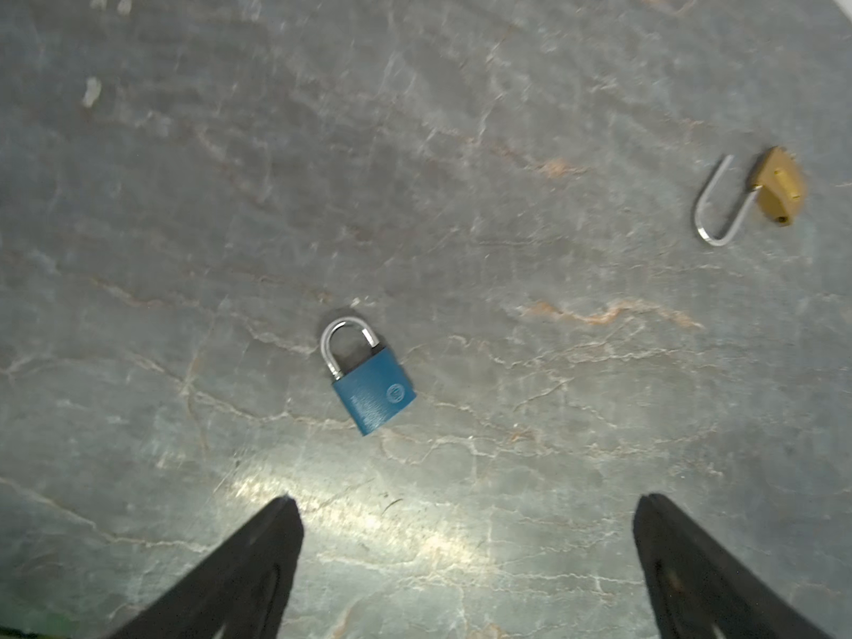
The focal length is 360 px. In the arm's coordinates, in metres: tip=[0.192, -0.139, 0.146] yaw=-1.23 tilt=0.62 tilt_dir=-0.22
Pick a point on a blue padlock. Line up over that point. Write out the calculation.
Blue padlock: at (372, 387)
Spot straight below the gripper: (381, 419)
Gap right in the image ≈ -0.004 m
Gap up in the image ≈ 0.017 m
Image right, in the arm's axes = (cos(yaw), sin(yaw)) = (cos(-1.23), sin(-1.23)) = (0.334, -0.942)
Image up, in the arm's axes = (-sin(yaw), cos(yaw)) = (0.942, 0.334)
Move = gap right × image right + gap up × image up = -0.004 × (0.334, -0.942) + 0.017 × (0.942, 0.334) = (0.015, 0.009) m
Target = tip + move = (0.192, -0.139) + (0.015, 0.009) = (0.207, -0.130) m
Length of the move = √(0.015² + 0.009²) = 0.017 m
Lined up to begin with (within 0.02 m)? 0.017 < 0.02, so yes
